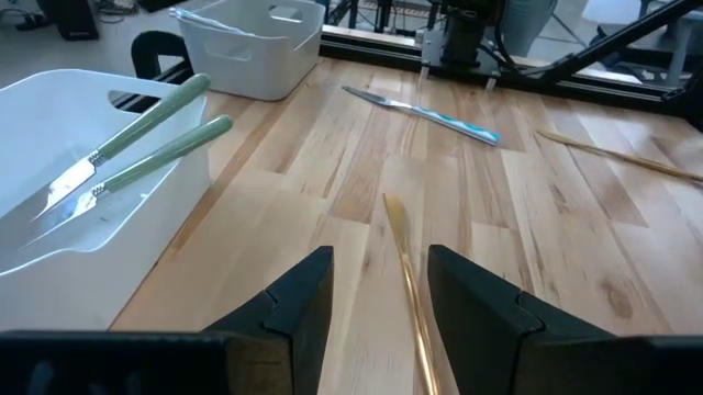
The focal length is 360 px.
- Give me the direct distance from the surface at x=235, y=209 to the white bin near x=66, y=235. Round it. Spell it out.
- Twelve centimetres
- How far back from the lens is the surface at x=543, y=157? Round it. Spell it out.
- Forty-two centimetres
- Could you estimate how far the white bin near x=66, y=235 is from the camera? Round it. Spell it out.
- Twenty-six centimetres
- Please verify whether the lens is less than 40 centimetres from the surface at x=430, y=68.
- No
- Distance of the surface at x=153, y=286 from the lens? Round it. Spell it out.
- Twenty-four centimetres
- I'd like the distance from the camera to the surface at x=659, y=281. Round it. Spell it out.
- Twenty-nine centimetres
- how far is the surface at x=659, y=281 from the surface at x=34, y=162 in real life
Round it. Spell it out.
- Fifty-two centimetres
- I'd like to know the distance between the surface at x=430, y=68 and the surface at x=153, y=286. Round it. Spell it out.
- Fifty centimetres
